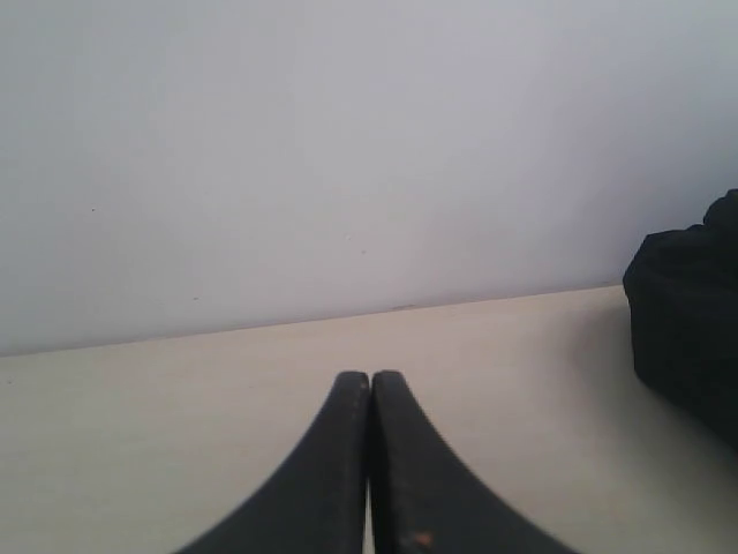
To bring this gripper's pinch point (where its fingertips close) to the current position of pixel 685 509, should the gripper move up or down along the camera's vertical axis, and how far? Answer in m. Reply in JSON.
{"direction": "down", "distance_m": 0.142}

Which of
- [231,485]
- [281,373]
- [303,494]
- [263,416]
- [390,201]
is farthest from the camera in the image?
[390,201]

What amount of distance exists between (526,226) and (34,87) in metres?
0.558

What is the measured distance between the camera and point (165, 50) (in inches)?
21.71

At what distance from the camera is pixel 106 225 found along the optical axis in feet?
2.048

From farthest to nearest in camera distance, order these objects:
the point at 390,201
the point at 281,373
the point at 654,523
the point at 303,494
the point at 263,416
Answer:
the point at 390,201 → the point at 281,373 → the point at 263,416 → the point at 654,523 → the point at 303,494

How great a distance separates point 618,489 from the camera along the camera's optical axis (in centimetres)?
41.0

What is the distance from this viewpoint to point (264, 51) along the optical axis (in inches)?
22.26

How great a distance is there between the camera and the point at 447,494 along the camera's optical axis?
0.240ft

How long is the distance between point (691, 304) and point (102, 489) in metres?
0.473

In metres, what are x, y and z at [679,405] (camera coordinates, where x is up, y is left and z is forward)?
(-0.124, -0.255, 0.468)

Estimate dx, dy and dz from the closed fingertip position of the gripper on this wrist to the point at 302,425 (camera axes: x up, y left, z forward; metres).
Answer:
(-0.119, 0.057, 0.383)

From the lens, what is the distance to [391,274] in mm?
710

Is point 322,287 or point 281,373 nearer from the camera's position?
point 281,373

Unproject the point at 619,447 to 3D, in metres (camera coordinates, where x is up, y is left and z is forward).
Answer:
(-0.152, -0.199, 0.452)

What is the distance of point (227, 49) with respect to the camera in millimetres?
559

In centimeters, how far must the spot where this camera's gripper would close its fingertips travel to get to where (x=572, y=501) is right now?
34.7

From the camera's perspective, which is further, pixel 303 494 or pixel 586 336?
pixel 586 336

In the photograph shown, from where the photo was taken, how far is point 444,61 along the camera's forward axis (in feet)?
1.968

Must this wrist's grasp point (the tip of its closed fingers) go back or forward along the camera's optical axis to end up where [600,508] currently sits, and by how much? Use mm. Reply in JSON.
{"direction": "forward", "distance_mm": 275}

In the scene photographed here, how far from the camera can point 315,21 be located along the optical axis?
56.0 centimetres

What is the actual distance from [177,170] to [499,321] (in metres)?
0.398

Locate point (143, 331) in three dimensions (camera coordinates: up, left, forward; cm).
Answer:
(-9.4, 27.0, 68.9)

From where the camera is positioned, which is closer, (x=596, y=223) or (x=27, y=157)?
(x=27, y=157)

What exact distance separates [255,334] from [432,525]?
0.625 m

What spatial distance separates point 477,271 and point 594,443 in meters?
0.305

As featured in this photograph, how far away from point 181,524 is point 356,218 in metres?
0.370
